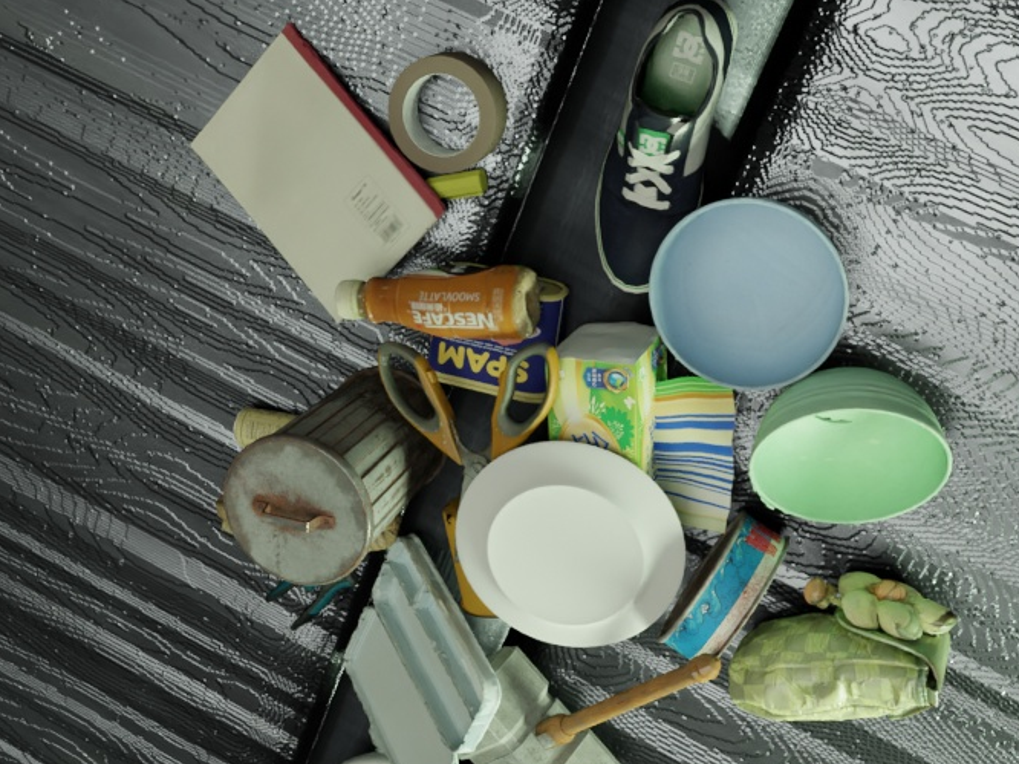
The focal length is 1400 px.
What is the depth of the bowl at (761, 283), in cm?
108.6
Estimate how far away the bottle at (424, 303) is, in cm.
113.0
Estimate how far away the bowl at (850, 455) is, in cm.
109.1
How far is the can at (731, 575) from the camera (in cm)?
115.9
